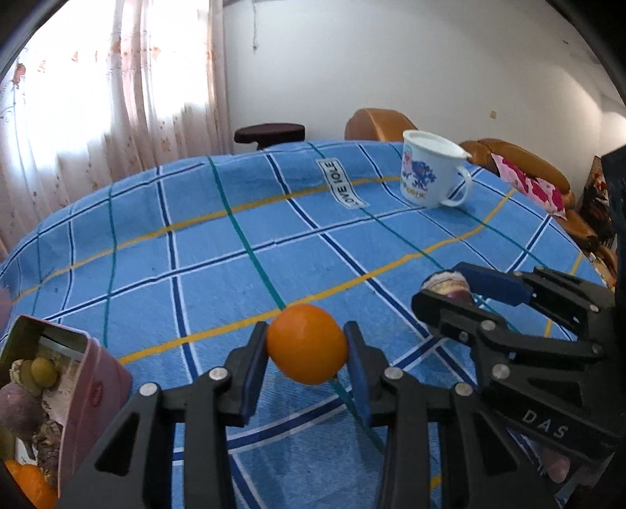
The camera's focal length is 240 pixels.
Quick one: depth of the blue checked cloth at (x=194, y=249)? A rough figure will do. 9 in
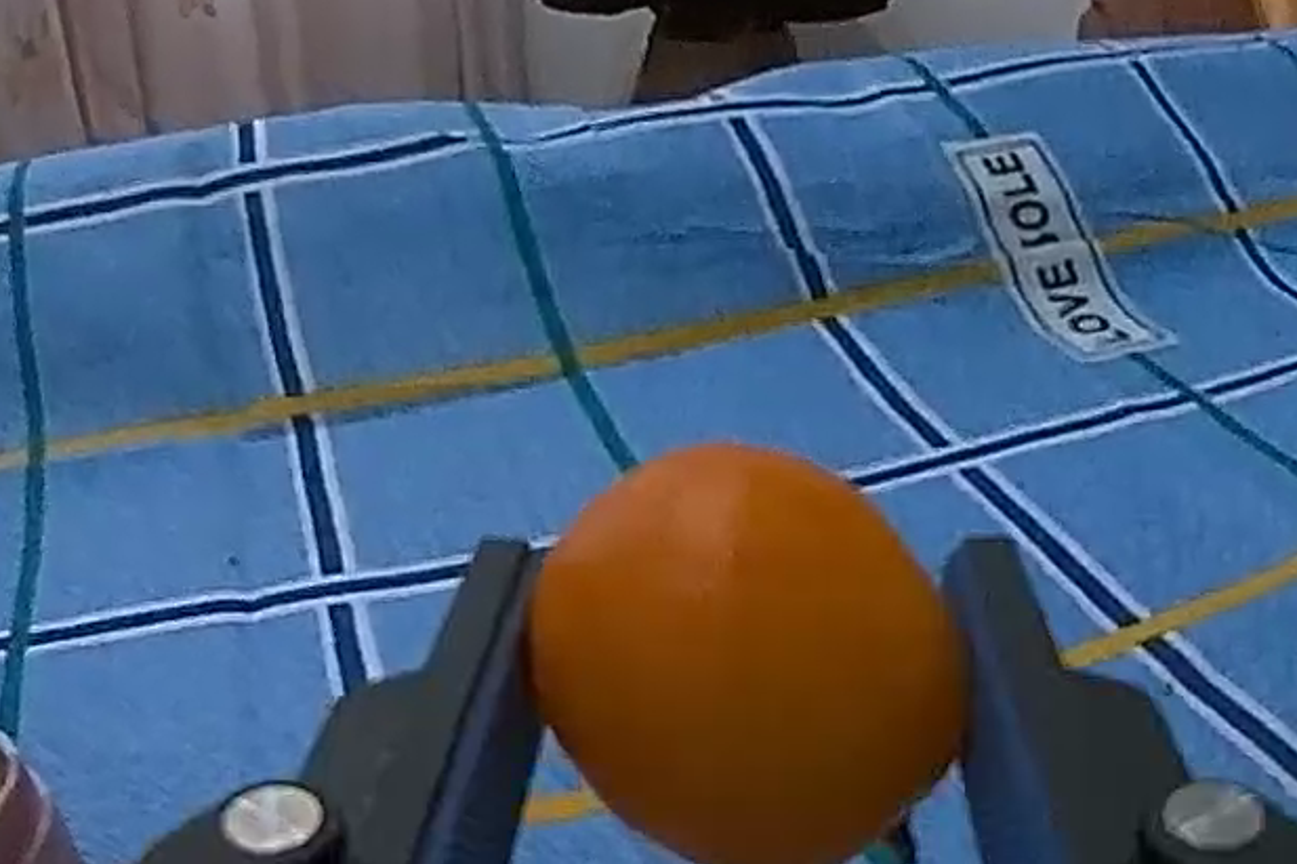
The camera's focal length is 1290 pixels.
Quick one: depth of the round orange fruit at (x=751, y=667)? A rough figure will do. 4 in
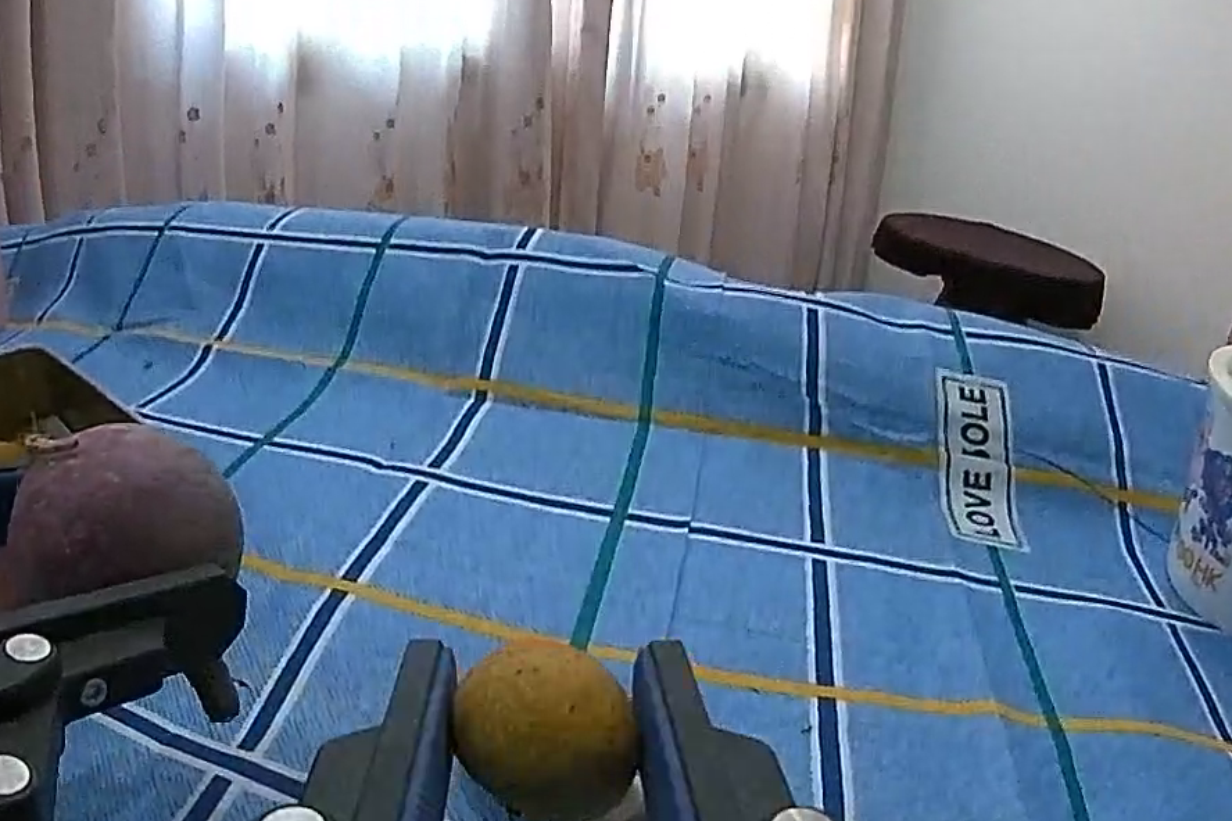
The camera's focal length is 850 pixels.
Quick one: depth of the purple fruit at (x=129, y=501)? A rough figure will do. 5 in
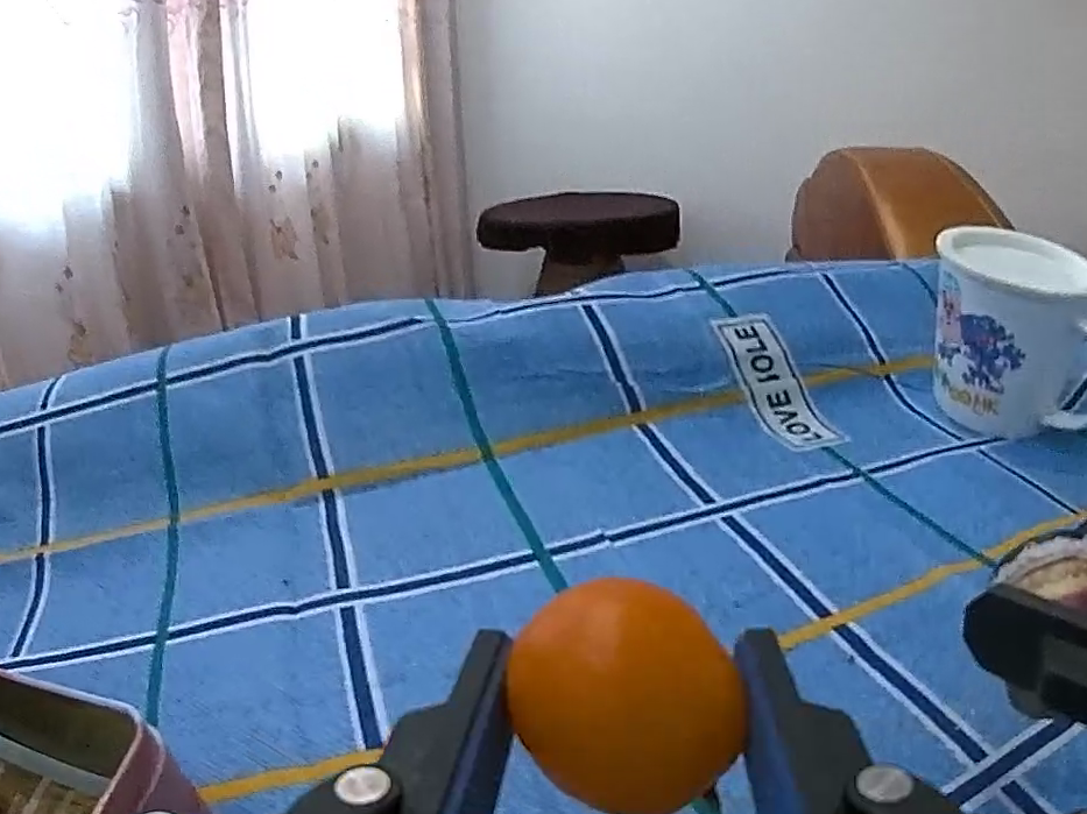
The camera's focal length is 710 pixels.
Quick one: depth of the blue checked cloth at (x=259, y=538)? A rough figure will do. 11 in
